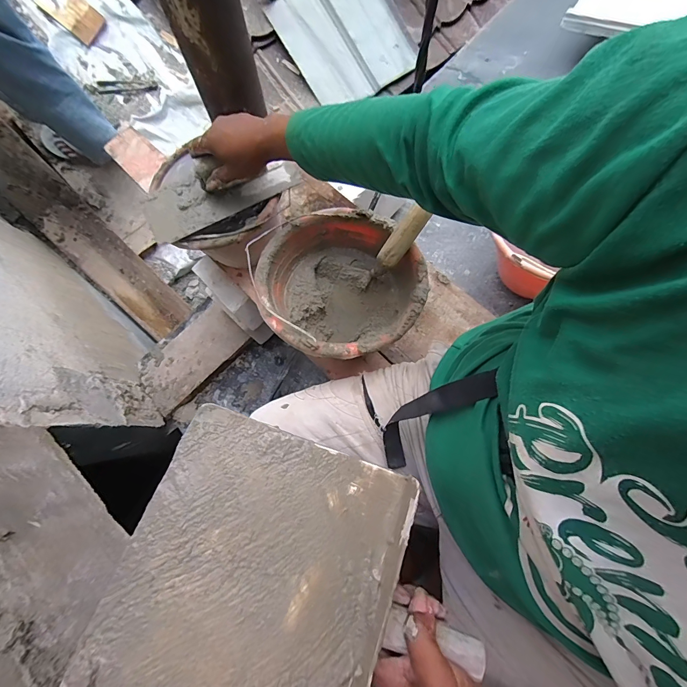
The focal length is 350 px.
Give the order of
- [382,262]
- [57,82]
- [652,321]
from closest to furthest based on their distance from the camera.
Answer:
1. [652,321]
2. [382,262]
3. [57,82]

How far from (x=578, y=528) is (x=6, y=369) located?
806mm

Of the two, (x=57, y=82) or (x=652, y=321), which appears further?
(x=57, y=82)

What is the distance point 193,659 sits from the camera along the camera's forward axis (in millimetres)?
289

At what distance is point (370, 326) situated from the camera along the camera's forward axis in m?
0.616

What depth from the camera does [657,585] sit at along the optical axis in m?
0.183

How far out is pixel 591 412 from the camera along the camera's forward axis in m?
0.194

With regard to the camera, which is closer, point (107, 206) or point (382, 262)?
point (382, 262)

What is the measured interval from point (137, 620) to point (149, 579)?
29 millimetres

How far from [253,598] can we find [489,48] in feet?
5.587

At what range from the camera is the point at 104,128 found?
1.133 meters

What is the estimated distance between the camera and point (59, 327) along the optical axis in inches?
34.52

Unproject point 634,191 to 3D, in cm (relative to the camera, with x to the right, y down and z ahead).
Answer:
(13.3, -7.0, 16.1)

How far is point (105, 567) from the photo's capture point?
17.34 inches

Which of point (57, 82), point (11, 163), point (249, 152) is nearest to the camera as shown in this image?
point (249, 152)

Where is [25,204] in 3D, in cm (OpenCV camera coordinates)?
(-115.8, -50.8, 128.4)

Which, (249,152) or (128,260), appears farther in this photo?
(128,260)

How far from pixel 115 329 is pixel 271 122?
40.45 inches

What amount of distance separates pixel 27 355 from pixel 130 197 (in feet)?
3.296

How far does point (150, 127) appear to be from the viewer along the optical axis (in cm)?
145.4

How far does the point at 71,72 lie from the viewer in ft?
4.606

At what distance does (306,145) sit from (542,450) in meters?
0.397

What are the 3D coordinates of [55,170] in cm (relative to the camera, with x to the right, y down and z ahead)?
(-108.4, -65.0, 132.5)
